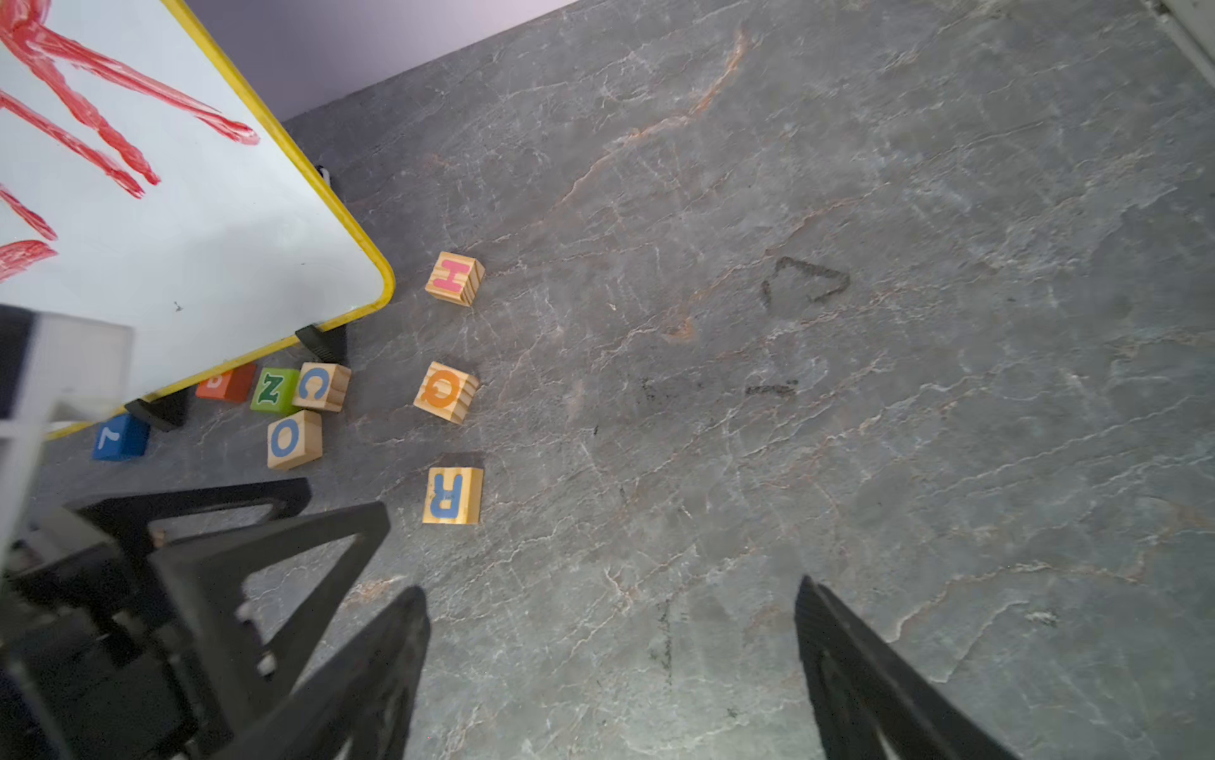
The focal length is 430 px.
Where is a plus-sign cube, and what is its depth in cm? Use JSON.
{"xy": [457, 275], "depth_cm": 29.5}
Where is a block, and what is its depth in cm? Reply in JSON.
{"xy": [453, 492], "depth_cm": 25.1}
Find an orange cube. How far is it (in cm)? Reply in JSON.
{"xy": [230, 386], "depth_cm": 31.4}
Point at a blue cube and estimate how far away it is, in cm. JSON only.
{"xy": [120, 444], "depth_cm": 32.0}
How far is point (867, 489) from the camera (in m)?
0.216
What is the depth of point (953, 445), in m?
0.214
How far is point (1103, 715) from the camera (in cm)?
17.5
